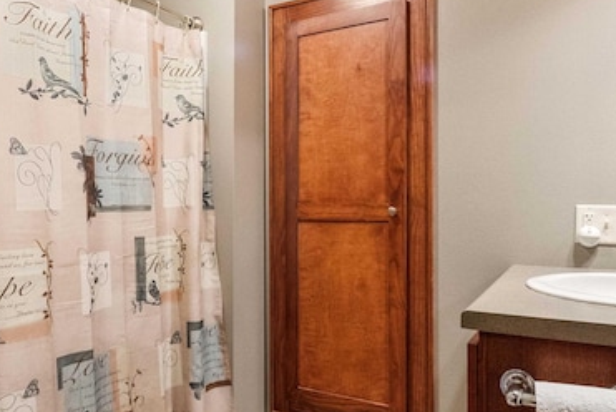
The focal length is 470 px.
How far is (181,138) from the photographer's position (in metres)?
1.79

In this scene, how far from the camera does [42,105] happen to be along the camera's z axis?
1.38 m

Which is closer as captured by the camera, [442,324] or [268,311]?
[442,324]

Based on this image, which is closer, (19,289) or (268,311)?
(19,289)

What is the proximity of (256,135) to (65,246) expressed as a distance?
35.2 inches

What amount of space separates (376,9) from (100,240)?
4.25ft

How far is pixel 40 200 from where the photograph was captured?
1363mm

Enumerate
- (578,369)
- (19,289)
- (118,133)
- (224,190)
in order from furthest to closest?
(224,190)
(118,133)
(19,289)
(578,369)

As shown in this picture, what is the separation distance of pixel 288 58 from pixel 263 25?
0.70 feet

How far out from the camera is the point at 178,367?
178cm

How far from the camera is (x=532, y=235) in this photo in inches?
62.1

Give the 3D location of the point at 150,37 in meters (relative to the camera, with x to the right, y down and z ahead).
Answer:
(-0.56, -0.60, 1.72)

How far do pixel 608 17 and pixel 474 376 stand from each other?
1260mm

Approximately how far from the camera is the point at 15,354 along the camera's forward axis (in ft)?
4.24

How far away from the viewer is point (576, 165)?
152cm

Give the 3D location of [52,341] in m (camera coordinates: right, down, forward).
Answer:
(-0.74, 0.40, 1.38)

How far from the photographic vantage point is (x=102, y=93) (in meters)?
1.56

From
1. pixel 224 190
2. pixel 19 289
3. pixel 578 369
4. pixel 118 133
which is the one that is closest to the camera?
pixel 578 369

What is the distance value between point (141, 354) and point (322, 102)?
1.16m

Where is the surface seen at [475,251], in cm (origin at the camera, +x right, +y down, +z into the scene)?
(60, 17, 166)

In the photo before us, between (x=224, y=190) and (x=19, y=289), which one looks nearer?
(x=19, y=289)

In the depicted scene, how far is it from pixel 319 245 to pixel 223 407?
730mm

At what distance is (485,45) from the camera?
167 centimetres
